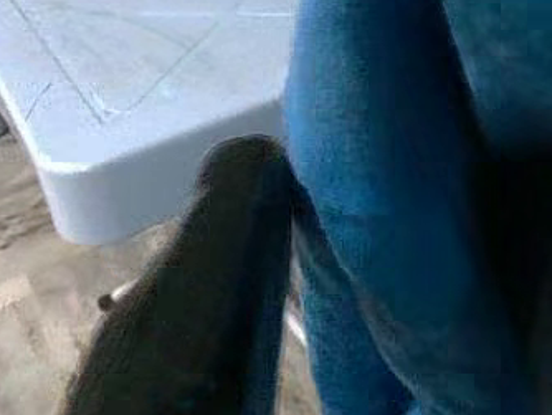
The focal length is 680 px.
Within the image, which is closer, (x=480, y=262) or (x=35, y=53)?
(x=480, y=262)

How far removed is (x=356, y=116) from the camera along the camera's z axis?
0.242 ft

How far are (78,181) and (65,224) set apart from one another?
0.092 feet

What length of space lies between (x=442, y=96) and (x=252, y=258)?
0.03m

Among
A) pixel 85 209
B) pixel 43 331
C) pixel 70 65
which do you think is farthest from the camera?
pixel 43 331

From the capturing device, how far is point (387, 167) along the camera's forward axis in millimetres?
74

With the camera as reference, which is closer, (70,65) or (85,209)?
(85,209)

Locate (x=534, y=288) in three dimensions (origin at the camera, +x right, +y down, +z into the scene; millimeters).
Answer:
(28, 9, 72)

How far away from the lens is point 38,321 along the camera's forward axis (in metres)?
1.19

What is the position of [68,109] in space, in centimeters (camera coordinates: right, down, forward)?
(-9.9, -4.8, 33.0)

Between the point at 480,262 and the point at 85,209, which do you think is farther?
the point at 85,209

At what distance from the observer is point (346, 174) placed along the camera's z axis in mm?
76

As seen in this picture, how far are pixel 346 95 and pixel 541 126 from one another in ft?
0.07

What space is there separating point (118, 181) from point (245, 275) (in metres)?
0.24

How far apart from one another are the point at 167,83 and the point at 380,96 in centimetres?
28.2

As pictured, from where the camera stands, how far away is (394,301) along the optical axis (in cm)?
8.1

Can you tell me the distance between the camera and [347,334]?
0.346 ft

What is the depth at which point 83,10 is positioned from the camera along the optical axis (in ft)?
1.40

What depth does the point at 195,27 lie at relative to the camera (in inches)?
15.42

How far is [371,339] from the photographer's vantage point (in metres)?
0.10

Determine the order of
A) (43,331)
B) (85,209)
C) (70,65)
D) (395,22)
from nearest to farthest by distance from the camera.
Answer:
(395,22) → (85,209) → (70,65) → (43,331)

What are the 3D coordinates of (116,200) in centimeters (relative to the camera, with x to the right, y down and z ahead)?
(-7.1, -0.4, 30.9)
